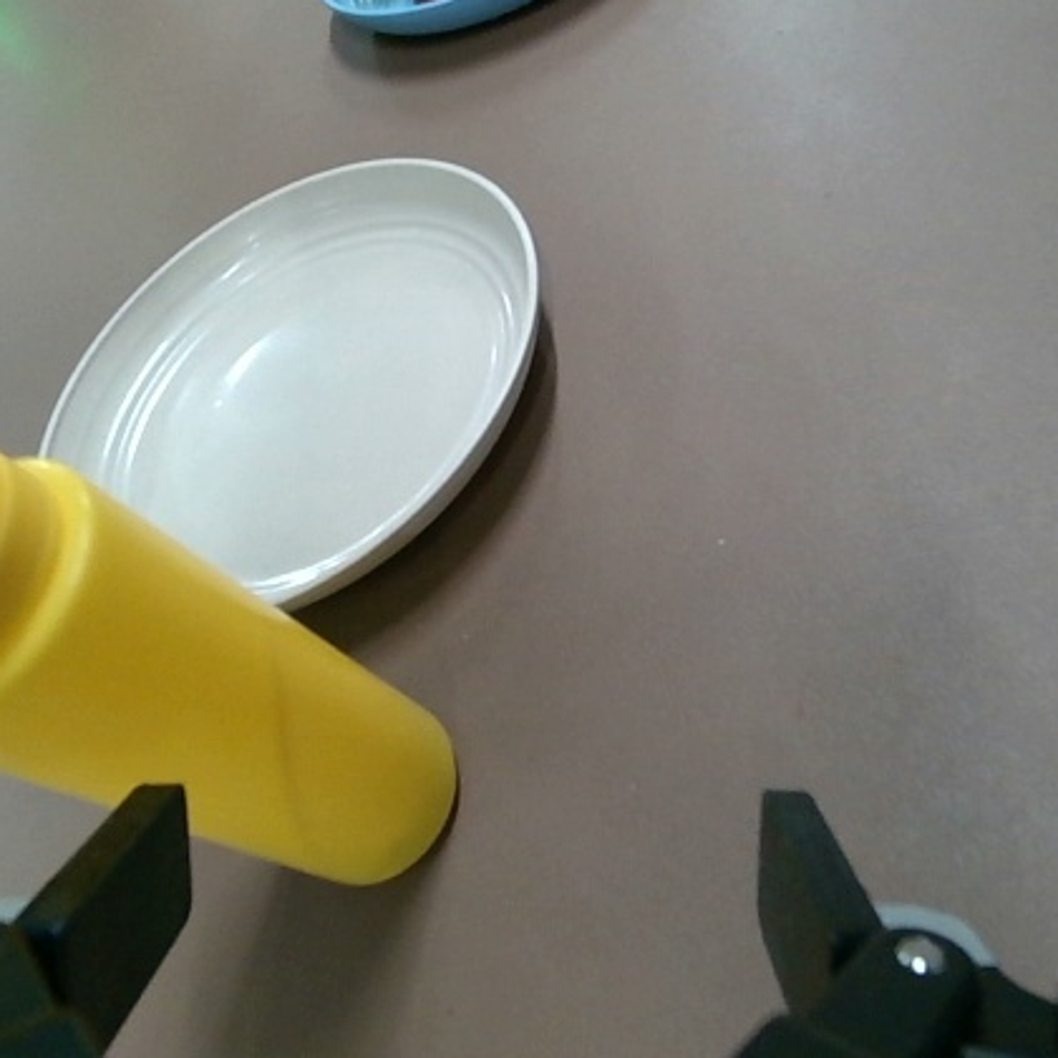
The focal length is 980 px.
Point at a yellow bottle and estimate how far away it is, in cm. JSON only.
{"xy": [13, 623], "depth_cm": 13.8}
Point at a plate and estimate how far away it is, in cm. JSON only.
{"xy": [303, 384], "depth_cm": 35.5}
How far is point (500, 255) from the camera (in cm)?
34.0
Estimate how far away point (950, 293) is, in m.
0.28
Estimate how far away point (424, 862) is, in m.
0.24
